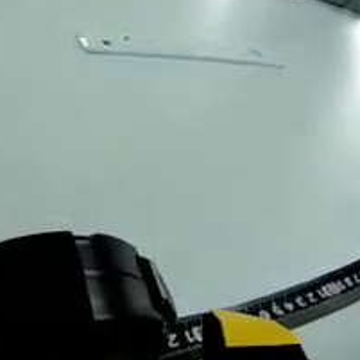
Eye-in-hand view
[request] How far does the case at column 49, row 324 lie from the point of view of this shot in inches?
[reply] About 3.7 in
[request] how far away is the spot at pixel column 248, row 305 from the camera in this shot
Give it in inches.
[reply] About 8.4 in
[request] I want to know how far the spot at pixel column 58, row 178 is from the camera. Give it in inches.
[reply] About 9.7 in
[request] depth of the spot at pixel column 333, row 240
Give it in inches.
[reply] About 11.3 in
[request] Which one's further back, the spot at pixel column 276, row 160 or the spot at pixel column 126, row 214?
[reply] The spot at pixel column 276, row 160
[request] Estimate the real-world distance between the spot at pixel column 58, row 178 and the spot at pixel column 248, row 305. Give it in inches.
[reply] About 5.9 in
